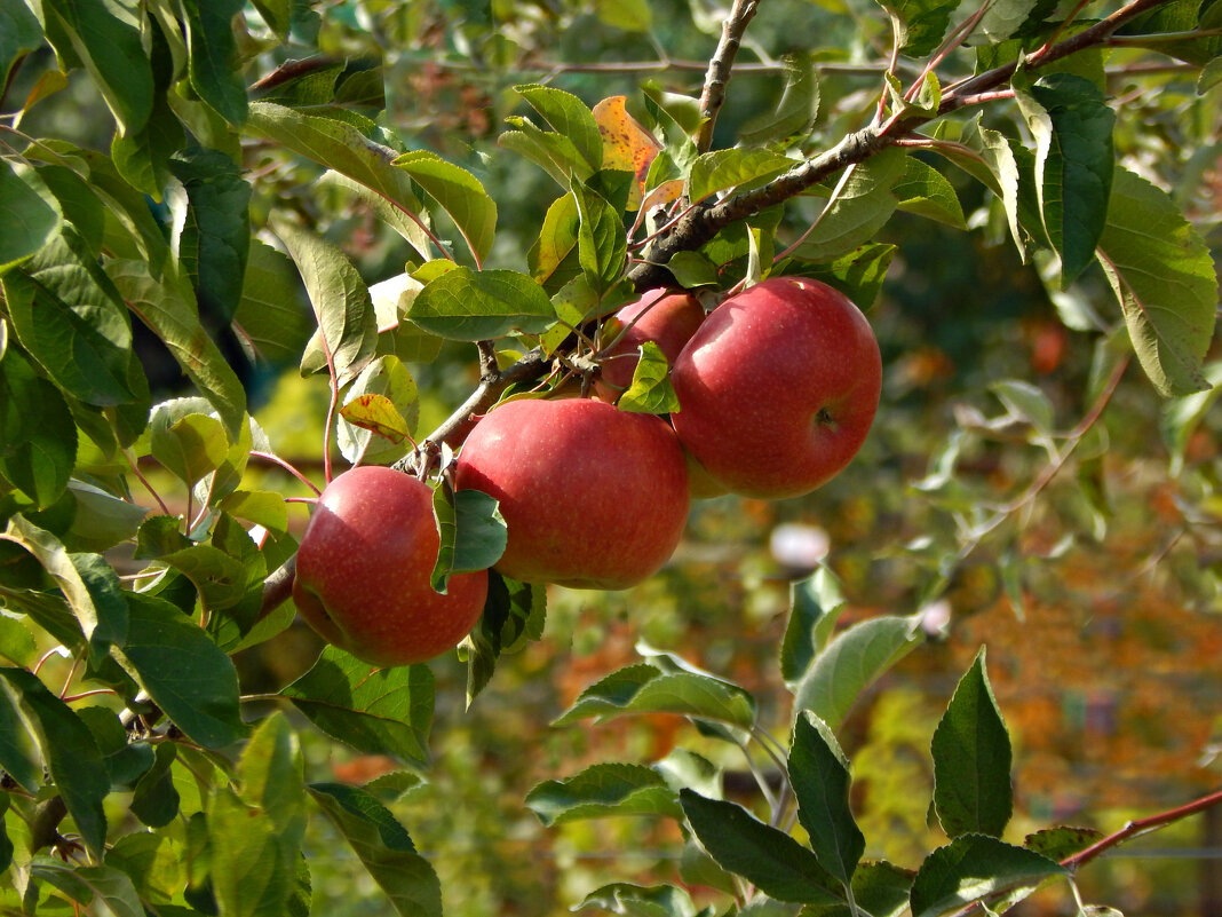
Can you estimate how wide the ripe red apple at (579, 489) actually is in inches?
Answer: ~3.1 inches.
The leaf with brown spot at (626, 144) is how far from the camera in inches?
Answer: ~27.9 inches.
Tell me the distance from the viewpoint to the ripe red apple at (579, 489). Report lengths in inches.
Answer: ~24.8 inches.
